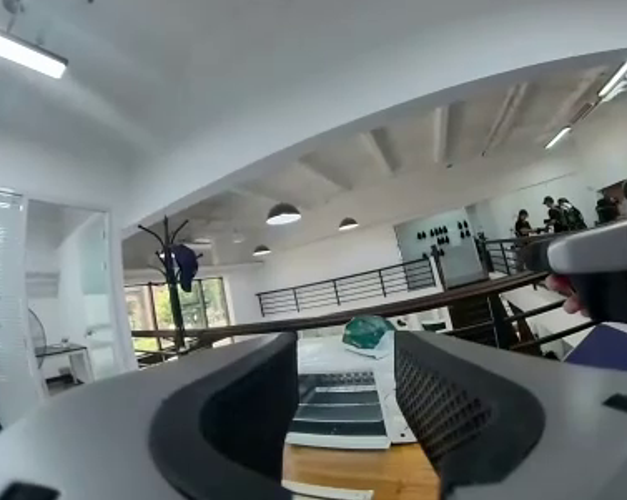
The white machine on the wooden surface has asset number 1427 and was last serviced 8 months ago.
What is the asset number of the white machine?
The white machine's asset number is 1427.

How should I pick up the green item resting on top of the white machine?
Grip it gently from the sides and lift it straight up so you don't knock the machine beneath it.

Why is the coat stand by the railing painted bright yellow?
It isn't yellow; it's black.

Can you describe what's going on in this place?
This is a bright, white-walled indoor space with dark railings, dome-shaped hanging lamps and a dark coat stand. A white machine sits on a wooden surface between the gripper's jaws, with a green item on top of it. A few people are gathered in the background on the right.

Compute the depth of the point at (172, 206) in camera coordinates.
About 7.3 feet

